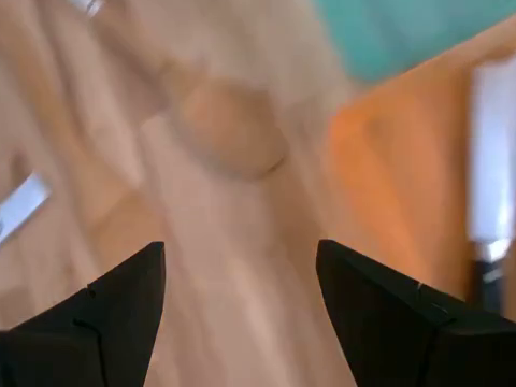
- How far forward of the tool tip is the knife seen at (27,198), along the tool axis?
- 7.4 in or so.
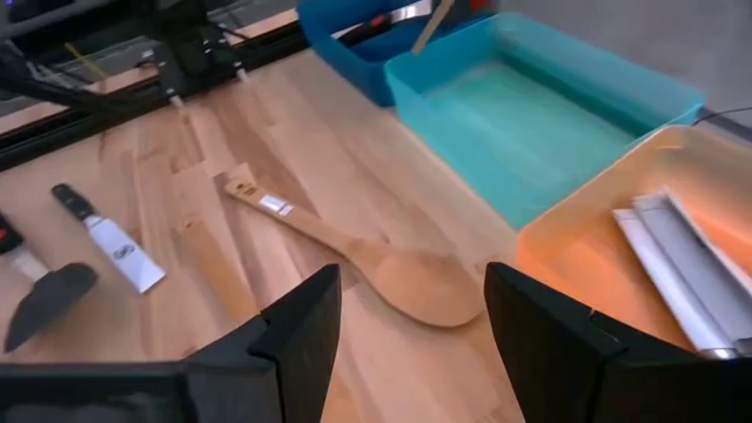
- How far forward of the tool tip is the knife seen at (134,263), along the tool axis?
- 9.3 in or so.
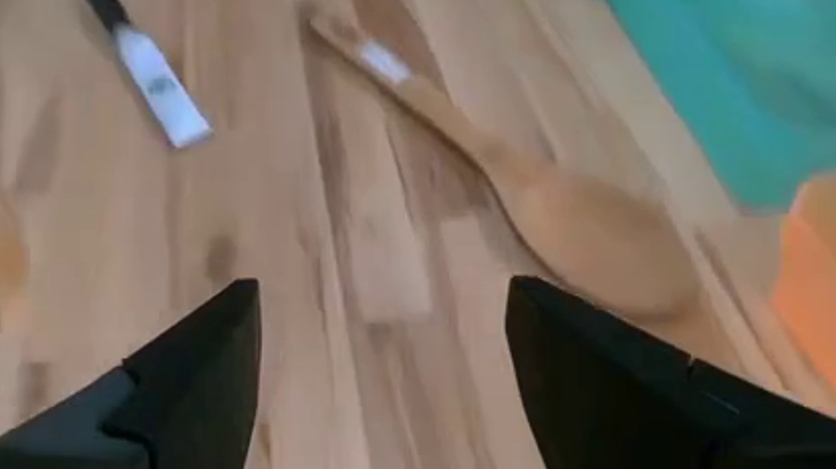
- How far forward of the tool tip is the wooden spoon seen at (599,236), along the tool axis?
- 7.8 in or so.
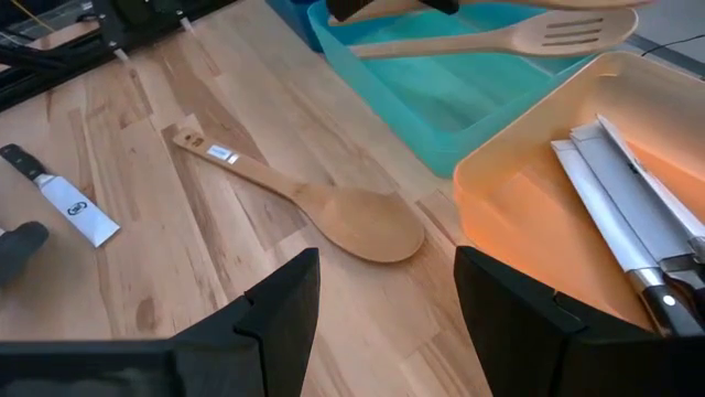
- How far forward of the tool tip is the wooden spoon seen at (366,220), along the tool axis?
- 7.2 in or so.
